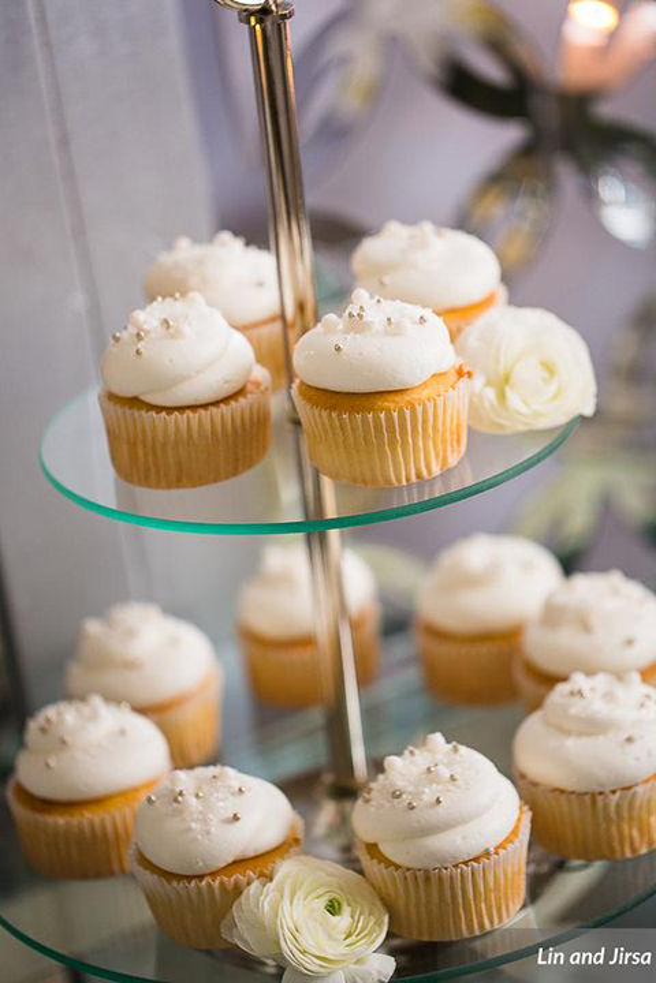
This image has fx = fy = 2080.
does the cupcake located at (443, 843) sit further than 1.7 meters away from the lens
Answer:
No.
What distance separates the cupcake located at (443, 843) from the white ranunculus flower located at (526, 372)?
Answer:
Approximately 0.188 meters.
Is the swirl of white frosting located at (436, 806) nearer to the point the photo was taken from than the surface at (4, 90)?
Answer:
Yes.
What's the range from the camera to the white ranunculus flower located at (526, 372)?
Answer:
Approximately 0.828 meters.
Estimate the distance between the camera and the white paper cupcake liner located at (388, 438).
Answer:
Approximately 0.788 meters.
If you stretched a string from the swirl of white frosting located at (436, 806) straight to the white paper cupcake liner located at (388, 438), how long would it be?
Answer:
Approximately 0.143 meters.
depth of the surface at (246, 429)
Answer:
Approximately 0.828 meters.
What's the distance from my viewpoint to the surface at (492, 822)?
Answer:
Approximately 0.808 meters.
